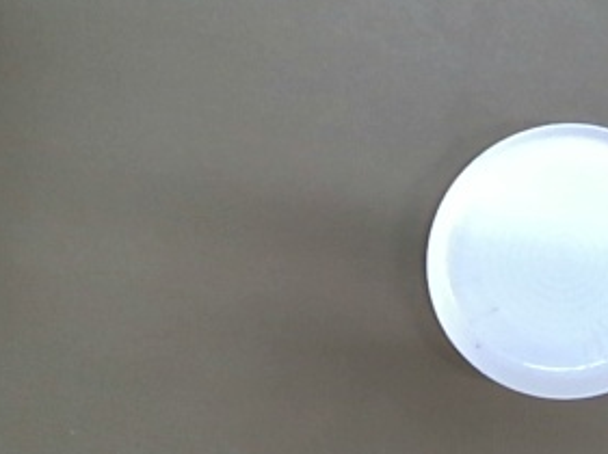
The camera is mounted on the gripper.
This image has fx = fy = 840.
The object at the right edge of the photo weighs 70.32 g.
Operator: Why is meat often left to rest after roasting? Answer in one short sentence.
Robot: Resting helps the meat keep more of its juices when it is cut.
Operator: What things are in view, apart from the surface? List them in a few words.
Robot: One round white plate
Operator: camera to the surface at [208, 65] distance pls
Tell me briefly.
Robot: Looking through the camera, the surface at [208, 65] is about 56.5cm away.
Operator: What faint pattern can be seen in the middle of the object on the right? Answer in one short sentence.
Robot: It has faint concentric rings.
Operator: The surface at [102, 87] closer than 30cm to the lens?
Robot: No
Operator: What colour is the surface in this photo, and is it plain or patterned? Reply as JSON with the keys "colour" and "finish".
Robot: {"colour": "greyish brown", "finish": "plain"}
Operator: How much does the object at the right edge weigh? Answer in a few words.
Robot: 70.32 g
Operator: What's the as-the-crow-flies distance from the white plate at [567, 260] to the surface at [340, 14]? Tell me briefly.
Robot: The estimated distance from the surface at [340, 14] to the white plate at [567, 260] is 22.2cm.
